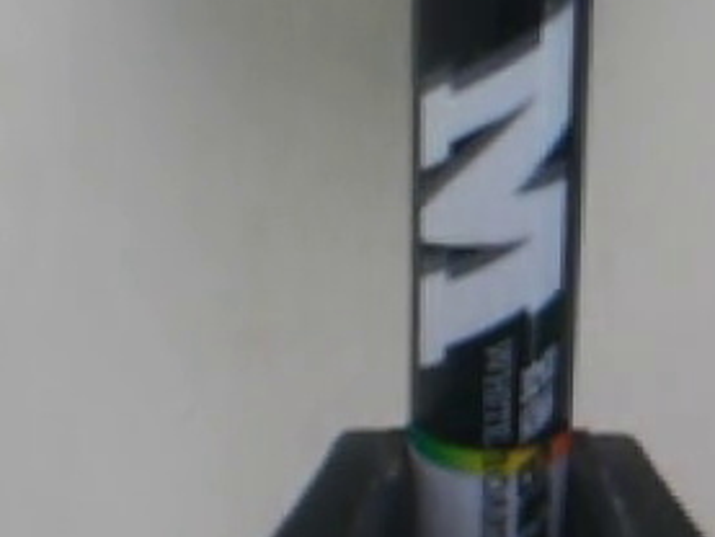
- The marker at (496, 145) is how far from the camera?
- about 0.093 meters
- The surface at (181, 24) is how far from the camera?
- about 0.169 meters
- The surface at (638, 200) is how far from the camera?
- about 0.177 meters
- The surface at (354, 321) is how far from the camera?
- about 0.179 meters
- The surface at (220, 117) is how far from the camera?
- about 0.172 meters
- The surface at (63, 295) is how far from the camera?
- about 0.176 meters
